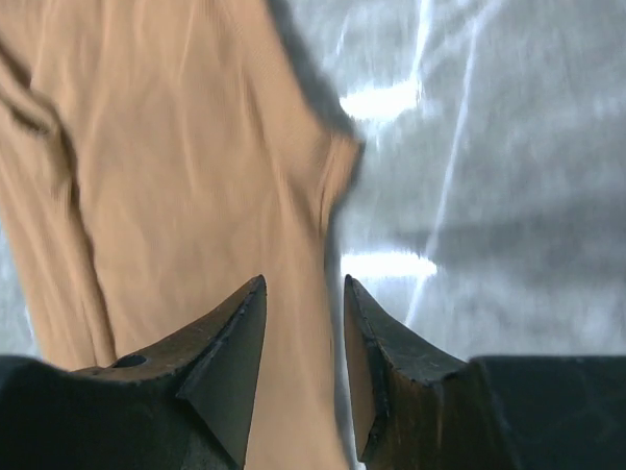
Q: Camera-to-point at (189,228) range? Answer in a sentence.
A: Its depth is about 233 mm.
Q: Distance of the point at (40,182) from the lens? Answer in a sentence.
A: The point at (40,182) sits about 280 mm away.
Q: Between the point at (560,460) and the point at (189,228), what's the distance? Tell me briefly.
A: Close to 224 mm.
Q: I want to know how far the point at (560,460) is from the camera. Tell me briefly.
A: 29 mm, roughly.
